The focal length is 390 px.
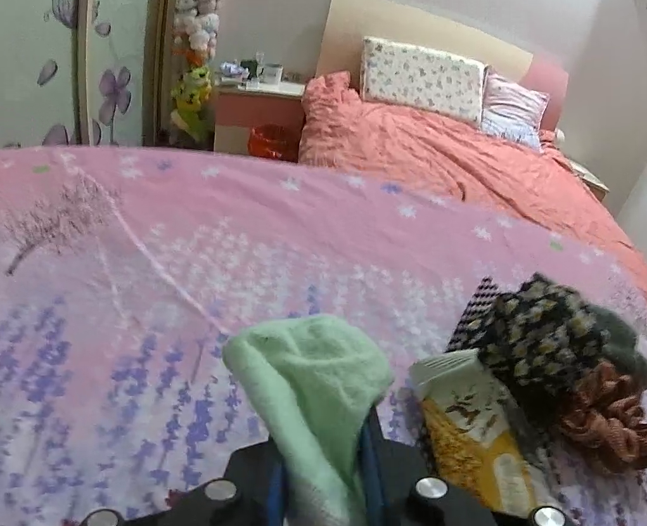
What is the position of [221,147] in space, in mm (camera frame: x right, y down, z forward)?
(-517, -602, 1903)

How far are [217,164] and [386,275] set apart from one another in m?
0.208

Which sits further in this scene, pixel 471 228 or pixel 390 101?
pixel 390 101

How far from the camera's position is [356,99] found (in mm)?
1678

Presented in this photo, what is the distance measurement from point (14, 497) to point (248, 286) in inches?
7.11

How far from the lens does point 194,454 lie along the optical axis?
0.486 ft

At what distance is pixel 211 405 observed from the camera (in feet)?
0.558

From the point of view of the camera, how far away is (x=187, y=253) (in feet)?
0.838

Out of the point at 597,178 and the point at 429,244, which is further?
the point at 597,178

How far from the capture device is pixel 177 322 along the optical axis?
0.677 ft

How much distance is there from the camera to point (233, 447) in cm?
15.5

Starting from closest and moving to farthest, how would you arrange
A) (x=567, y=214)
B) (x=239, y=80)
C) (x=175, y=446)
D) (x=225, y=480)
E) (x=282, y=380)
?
(x=225, y=480)
(x=282, y=380)
(x=175, y=446)
(x=567, y=214)
(x=239, y=80)

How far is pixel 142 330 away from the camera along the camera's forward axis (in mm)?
197

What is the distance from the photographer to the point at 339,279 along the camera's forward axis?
26.3 centimetres

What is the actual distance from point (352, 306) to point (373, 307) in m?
0.014

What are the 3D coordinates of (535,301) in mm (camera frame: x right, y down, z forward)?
(113, 17, 186)

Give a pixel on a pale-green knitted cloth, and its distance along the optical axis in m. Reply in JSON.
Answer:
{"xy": [322, 409], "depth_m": 0.098}

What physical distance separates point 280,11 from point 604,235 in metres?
1.873
